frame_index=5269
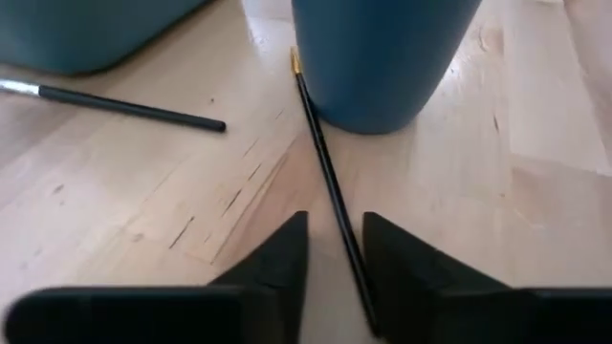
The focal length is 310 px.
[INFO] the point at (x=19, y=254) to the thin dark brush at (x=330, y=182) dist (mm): 100
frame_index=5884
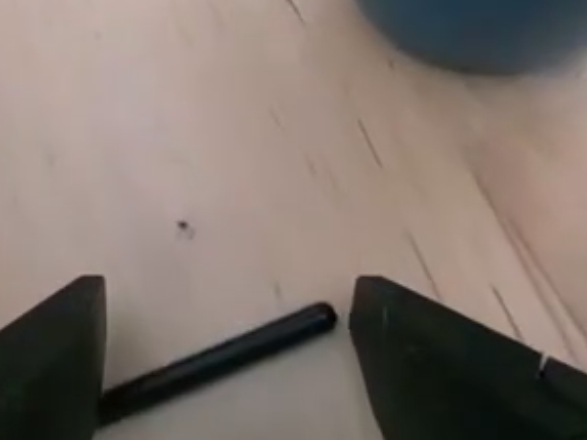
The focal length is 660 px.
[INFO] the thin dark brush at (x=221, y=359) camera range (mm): 106
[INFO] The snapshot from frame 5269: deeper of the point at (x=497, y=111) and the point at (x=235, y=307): point at (x=497, y=111)
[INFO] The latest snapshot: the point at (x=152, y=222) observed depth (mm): 115
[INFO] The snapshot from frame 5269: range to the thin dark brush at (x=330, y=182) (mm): 114
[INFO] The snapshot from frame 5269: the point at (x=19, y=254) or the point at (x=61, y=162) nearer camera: point at (x=19, y=254)
